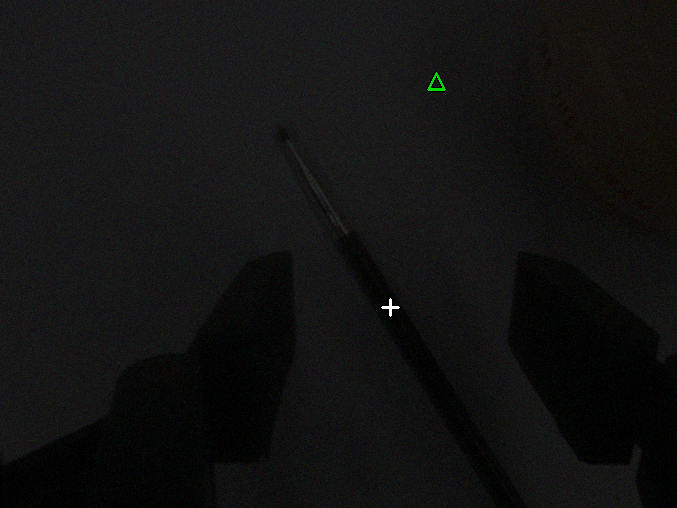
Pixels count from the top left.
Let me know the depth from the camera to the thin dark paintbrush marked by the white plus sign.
The estimated depth of the thin dark paintbrush marked by the white plus sign from the camera is 5.1 inches.

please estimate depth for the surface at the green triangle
From the viewpoint of this photo, the surface at the green triangle is 5.4 inches away.

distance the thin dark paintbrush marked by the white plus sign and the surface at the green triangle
The distance of the thin dark paintbrush marked by the white plus sign from the surface at the green triangle is about 2.7 inches.

